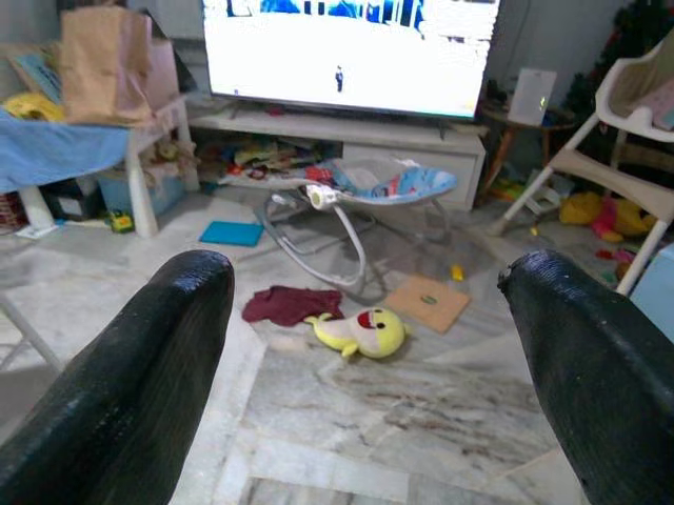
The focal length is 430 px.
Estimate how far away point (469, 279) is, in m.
1.389
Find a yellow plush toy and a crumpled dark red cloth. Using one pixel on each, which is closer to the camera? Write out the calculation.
Yellow plush toy: pixel (362, 332), depth ≈ 106.4 cm
Crumpled dark red cloth: pixel (282, 304), depth ≈ 123.4 cm
Depths: 106.4 < 123.4
Closer: yellow plush toy
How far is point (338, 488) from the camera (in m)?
0.823
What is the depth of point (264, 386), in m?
1.005
